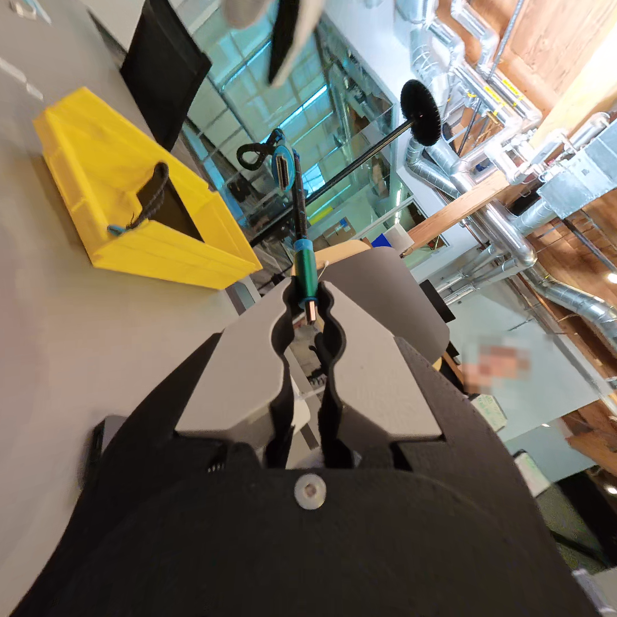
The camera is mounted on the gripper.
Question: which one is more distant the point at (360, 374) or the point at (614, 112)
Answer: The point at (614, 112).

Question: quick q: the point at (276, 440) under 0.69 metres from the cam? Return a boolean.
Answer: True

Question: Is it the point at (229, 100) or the point at (530, 151) that's closer to the camera?
Answer: The point at (530, 151).

Question: Give the depth of the point at (373, 136) relative to the camera. Measure in m.
Answer: 3.49 metres.

